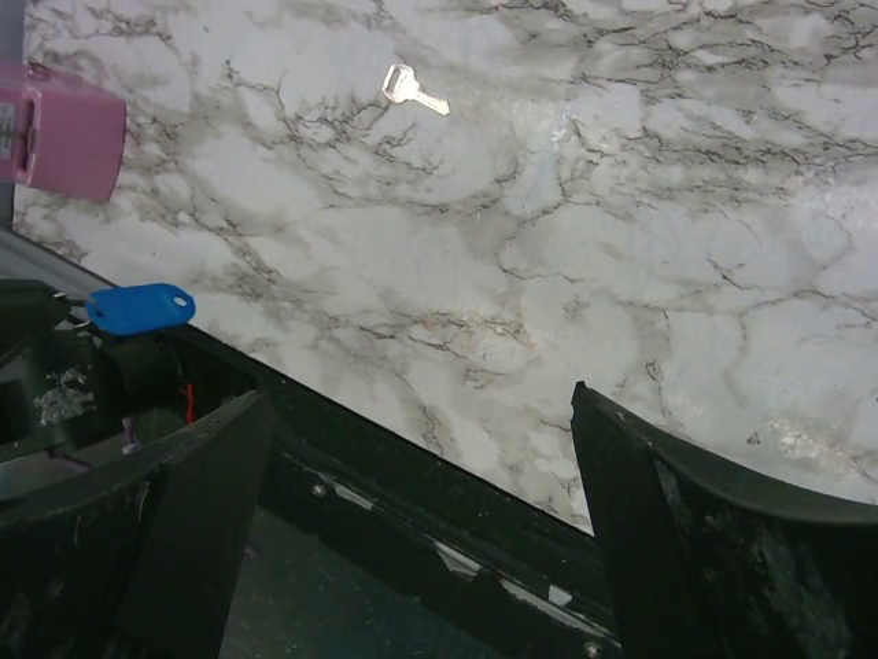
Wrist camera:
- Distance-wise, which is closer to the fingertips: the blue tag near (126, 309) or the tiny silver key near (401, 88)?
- Of the blue tag near (126, 309) and the tiny silver key near (401, 88), the manipulator's fingertips sit nearer to the blue tag.
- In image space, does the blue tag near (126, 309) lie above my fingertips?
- Yes.
